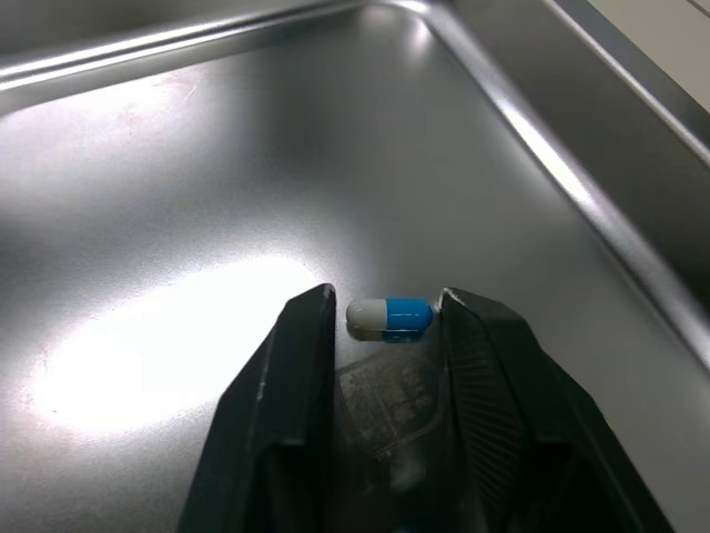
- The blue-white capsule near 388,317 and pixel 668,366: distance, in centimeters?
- 6.9 cm
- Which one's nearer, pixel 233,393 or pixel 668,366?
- pixel 233,393
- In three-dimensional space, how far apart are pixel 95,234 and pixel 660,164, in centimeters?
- 14.6 cm
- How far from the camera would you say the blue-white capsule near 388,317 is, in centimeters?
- 10.0 cm
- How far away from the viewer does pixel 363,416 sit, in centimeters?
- 9.2 cm
